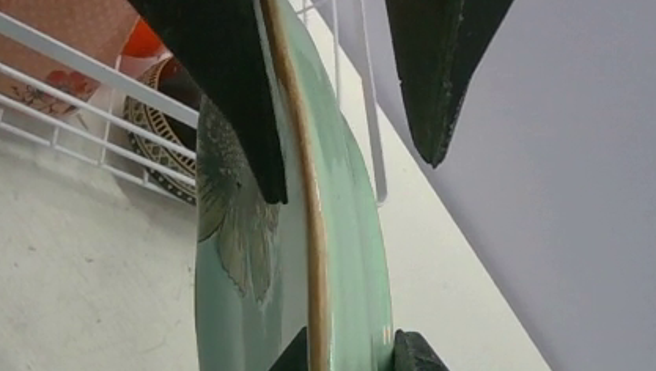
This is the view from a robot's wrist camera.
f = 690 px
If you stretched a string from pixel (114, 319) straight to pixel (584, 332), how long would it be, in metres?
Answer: It comes to 0.523 metres.
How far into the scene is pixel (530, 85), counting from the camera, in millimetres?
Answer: 673 millimetres, roughly.
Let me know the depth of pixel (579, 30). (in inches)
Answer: That's 25.0 inches.
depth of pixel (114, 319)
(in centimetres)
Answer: Roughly 40.6 centimetres.
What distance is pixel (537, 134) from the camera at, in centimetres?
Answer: It's roughly 68.5 centimetres from the lens.
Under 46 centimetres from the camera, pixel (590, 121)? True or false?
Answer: False
